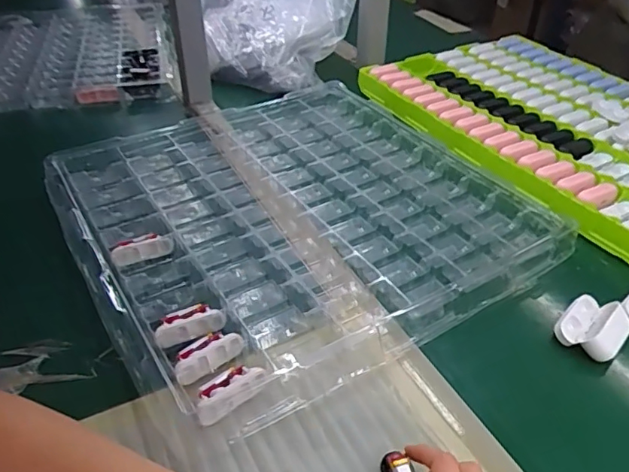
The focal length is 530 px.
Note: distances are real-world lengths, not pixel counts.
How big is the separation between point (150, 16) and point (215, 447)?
105.1cm

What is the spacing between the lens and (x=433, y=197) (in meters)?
0.638

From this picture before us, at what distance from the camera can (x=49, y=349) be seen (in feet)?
1.555

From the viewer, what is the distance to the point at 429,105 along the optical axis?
0.830 meters

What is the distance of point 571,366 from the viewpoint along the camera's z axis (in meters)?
0.487

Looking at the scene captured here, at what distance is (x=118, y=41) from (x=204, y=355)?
34.02 inches

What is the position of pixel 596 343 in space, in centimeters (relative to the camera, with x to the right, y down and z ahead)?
(24.7, 9.5, 46.8)

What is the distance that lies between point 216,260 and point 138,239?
3.53 inches

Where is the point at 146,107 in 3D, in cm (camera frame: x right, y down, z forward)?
(-27.9, -21.4, 88.5)

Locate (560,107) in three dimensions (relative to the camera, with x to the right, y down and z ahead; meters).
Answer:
(0.383, -0.201, 0.833)

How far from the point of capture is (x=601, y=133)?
0.761 m

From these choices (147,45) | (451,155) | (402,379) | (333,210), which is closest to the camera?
(402,379)

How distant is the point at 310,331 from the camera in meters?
0.495

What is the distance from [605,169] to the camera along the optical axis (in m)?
0.703

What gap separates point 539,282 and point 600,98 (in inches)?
16.67

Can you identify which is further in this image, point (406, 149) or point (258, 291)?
point (406, 149)

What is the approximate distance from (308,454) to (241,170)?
0.395m

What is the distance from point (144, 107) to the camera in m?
0.884

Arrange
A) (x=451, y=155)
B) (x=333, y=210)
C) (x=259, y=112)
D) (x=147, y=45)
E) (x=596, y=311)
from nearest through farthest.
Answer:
1. (x=596, y=311)
2. (x=333, y=210)
3. (x=451, y=155)
4. (x=259, y=112)
5. (x=147, y=45)

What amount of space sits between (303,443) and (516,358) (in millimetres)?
221

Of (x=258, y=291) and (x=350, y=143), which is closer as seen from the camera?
(x=258, y=291)

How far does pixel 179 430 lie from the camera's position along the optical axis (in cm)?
40.8

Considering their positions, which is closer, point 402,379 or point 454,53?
point 402,379
